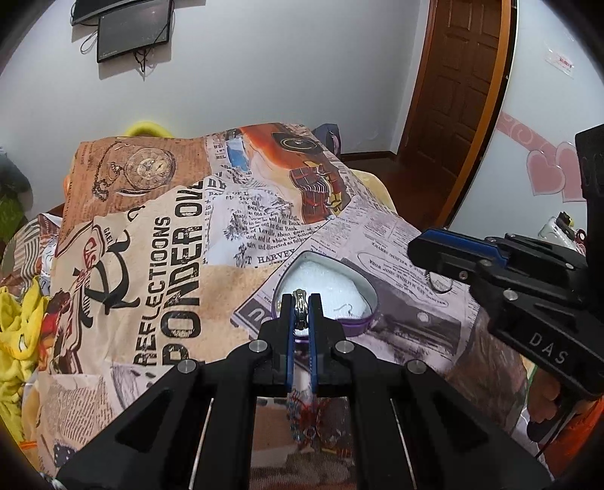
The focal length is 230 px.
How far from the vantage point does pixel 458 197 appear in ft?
3.290

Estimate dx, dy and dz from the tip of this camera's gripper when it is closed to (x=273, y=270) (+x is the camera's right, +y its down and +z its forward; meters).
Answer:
(-0.033, -0.003, 0.136)

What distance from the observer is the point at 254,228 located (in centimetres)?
29.3

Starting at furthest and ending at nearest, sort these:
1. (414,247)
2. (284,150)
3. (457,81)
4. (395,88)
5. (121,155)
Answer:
(395,88), (457,81), (284,150), (121,155), (414,247)

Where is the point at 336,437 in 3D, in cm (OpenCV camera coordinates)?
(2.7, 15.4, 13.5)

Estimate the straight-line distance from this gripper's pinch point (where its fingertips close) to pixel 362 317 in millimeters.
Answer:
90

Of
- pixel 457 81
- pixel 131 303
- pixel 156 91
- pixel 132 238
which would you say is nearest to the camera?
pixel 131 303

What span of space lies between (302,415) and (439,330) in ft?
0.538

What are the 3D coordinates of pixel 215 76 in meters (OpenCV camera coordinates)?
(-0.472, -0.908, 0.961)

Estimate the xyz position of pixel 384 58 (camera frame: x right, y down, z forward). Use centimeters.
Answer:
(64.1, -144.0, 129.8)

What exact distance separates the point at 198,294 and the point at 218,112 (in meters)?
1.273

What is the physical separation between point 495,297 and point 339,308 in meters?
0.159

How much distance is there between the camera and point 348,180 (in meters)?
0.465

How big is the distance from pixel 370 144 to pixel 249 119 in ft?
3.787

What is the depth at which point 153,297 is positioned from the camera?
0.211 m

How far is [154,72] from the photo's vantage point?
2.487 feet

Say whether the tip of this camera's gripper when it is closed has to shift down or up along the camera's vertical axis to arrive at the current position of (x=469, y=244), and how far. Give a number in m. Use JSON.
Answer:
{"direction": "up", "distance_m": 0.034}

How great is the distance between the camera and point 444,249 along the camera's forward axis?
0.106 meters

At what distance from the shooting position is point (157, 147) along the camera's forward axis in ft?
1.530

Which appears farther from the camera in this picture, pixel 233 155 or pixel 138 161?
pixel 233 155

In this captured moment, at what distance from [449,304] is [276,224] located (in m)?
0.250

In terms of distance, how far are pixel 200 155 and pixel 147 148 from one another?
0.159 metres

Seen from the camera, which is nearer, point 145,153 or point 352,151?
point 145,153

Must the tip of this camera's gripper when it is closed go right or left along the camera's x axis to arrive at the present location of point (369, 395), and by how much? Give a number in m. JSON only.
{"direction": "right", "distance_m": 0.019}

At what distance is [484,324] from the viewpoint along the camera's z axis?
0.682ft

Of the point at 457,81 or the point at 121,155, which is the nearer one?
the point at 121,155

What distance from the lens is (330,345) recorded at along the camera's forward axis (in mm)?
81
